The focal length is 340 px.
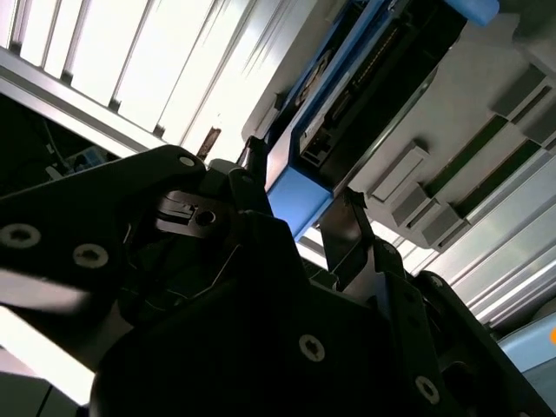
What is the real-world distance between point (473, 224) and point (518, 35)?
9.14 inches

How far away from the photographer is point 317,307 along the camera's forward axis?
0.243ft

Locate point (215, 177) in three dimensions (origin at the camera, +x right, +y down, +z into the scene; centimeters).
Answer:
(-2.0, -0.9, 11.1)

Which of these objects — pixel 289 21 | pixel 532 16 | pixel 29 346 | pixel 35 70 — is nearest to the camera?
pixel 29 346

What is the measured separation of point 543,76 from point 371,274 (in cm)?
21.5

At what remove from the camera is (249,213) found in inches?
3.69

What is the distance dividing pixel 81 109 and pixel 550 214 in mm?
417

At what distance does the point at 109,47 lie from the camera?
25.4 centimetres

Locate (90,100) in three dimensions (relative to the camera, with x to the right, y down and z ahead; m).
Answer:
(-0.150, -0.086, 0.275)

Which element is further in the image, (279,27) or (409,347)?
(279,27)

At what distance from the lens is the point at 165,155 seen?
103mm

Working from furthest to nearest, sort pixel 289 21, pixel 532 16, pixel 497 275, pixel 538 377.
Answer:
pixel 538 377 > pixel 497 275 > pixel 289 21 > pixel 532 16

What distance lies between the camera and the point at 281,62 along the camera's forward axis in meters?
0.25

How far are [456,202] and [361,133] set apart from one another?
21.6cm

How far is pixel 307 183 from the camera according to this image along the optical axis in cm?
12.7

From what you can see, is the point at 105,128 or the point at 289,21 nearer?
the point at 289,21

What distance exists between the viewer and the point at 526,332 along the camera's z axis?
338 mm

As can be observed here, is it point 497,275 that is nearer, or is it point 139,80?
point 139,80

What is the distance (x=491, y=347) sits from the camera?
0.10 m

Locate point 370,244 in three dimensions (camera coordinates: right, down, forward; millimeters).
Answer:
(33, 13, 122)

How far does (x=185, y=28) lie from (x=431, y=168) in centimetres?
21.9

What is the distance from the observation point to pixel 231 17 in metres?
0.24

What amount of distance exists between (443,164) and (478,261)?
0.12m
